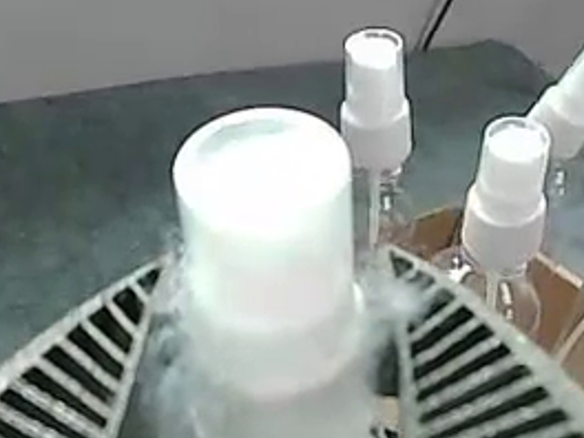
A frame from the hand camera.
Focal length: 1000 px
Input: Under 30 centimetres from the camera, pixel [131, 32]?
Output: No
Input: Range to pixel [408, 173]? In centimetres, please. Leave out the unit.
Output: 57.8
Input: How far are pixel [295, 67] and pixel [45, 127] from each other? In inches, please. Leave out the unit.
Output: 7.8
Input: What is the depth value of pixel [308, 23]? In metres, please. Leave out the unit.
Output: 0.642
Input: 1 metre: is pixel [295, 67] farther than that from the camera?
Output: No
